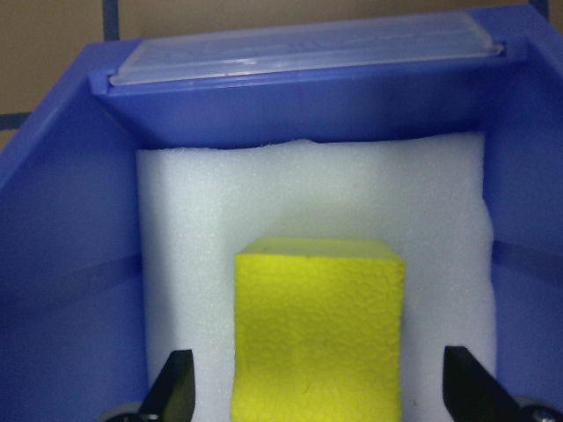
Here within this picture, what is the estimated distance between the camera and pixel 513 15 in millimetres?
161

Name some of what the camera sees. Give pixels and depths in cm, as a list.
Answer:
- yellow block (317,330): 14.6 cm

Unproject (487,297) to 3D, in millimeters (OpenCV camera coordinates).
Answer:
(95, 40, 190)

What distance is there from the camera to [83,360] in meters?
0.161

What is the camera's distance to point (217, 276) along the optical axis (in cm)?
20.1

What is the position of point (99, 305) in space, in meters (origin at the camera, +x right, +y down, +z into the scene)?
(-0.078, 0.040, 0.172)

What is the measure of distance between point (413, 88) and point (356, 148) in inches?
1.57

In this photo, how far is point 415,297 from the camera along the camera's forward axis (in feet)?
0.634

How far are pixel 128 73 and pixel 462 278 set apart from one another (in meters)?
0.171

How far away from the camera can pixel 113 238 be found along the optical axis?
18.2cm

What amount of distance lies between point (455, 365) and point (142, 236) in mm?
149

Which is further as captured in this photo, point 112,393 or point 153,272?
point 153,272

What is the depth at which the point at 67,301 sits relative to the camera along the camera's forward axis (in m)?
0.153

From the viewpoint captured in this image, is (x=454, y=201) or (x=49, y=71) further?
(x=49, y=71)

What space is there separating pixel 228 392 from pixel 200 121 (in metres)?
0.132

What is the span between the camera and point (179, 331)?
20.3cm

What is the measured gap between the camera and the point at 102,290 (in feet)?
0.570

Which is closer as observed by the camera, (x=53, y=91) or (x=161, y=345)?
(x=53, y=91)
